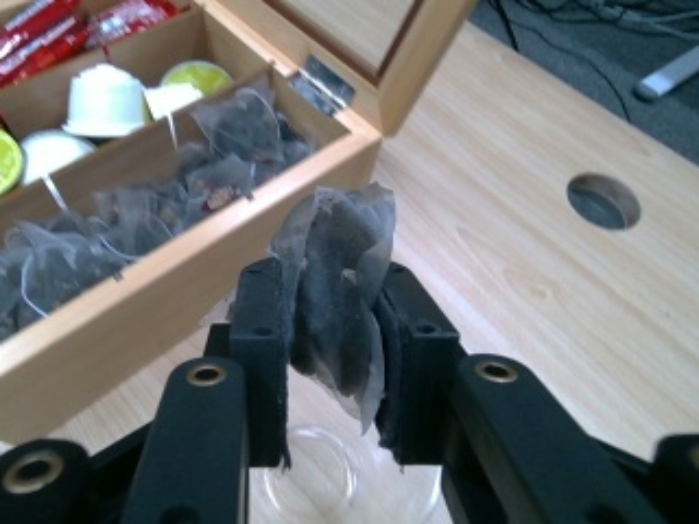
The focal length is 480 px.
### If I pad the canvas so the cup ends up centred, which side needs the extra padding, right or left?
left

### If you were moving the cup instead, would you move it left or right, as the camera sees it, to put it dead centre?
right

